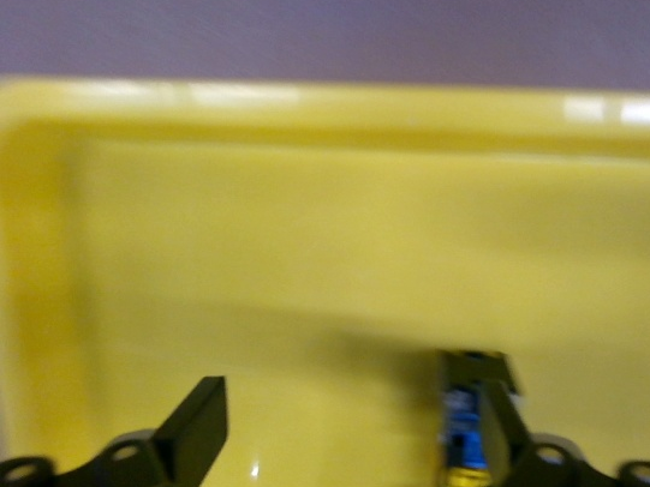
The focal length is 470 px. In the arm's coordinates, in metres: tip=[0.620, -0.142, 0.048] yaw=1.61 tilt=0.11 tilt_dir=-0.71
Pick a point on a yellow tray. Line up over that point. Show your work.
Yellow tray: pixel (290, 239)
Where the gripper would land: (370, 334)
Gap right in the picture ≈ -0.035 m
Gap up in the picture ≈ 0.044 m
Picture right, in the arm's axes = (cos(yaw), sin(yaw)) = (cos(1.61), sin(1.61)) = (-0.039, 0.999)
Picture up, in the arm's axes = (-sin(yaw), cos(yaw)) = (-0.999, -0.039)
Move = gap right * picture right + gap up * picture up = -0.035 * (-0.039, 0.999) + 0.044 * (-0.999, -0.039) = (-0.043, -0.037) m
New position = tip + move = (0.620, -0.142) + (-0.043, -0.037) = (0.577, -0.179) m
Length of the move = sqrt((-0.043)^2 + (-0.037)^2) = 0.057 m
Lined up to begin with (within 0.02 m)? 0.057 >= 0.02, so no
